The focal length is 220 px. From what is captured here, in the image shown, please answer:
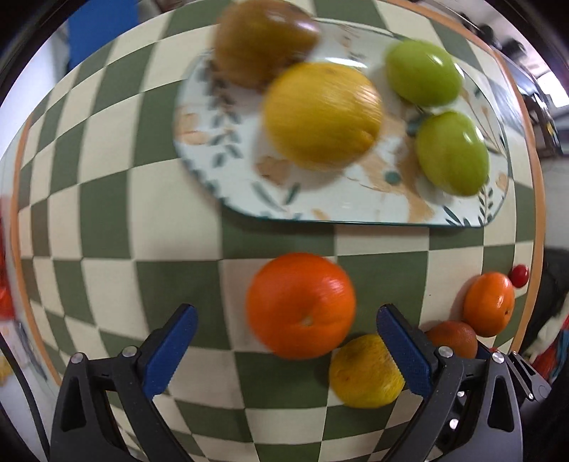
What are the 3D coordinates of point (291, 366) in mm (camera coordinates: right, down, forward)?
(4, 105, 161)

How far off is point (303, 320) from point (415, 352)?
2.26 inches

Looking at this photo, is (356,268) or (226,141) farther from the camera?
(356,268)

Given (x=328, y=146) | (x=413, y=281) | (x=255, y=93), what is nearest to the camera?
(x=328, y=146)

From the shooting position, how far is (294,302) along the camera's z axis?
10.6 centimetres

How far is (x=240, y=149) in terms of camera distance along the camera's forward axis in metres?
0.13

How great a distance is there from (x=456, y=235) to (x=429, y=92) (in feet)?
0.40

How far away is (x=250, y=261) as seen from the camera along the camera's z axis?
150mm

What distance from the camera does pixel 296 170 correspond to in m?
0.14

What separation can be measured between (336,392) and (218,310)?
0.11 metres

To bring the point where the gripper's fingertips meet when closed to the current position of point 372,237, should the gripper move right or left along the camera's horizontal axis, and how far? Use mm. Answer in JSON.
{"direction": "right", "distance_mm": 63}

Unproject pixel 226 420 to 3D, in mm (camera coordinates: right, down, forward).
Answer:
(-65, 197, 171)

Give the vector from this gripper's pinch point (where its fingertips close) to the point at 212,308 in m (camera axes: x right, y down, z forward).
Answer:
(-0.055, 0.017, 0.024)

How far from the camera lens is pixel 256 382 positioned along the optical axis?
0.535 ft

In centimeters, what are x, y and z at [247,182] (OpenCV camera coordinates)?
(-2.3, -3.6, 12.8)

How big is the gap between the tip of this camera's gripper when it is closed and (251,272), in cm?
3.4

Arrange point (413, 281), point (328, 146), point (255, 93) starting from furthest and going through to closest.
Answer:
point (413, 281)
point (255, 93)
point (328, 146)

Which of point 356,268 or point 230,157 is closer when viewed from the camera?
point 230,157

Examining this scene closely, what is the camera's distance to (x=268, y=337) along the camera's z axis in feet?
0.36

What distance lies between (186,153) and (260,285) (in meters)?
0.09

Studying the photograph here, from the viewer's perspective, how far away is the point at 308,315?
0.344ft

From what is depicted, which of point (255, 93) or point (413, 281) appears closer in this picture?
point (255, 93)

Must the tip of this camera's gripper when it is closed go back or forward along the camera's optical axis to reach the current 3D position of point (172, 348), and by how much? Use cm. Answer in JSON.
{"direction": "back", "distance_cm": 5.5}

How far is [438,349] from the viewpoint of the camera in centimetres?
6.4

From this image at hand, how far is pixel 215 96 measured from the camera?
0.12 m

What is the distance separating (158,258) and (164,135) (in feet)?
0.32

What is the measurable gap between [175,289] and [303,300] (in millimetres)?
106
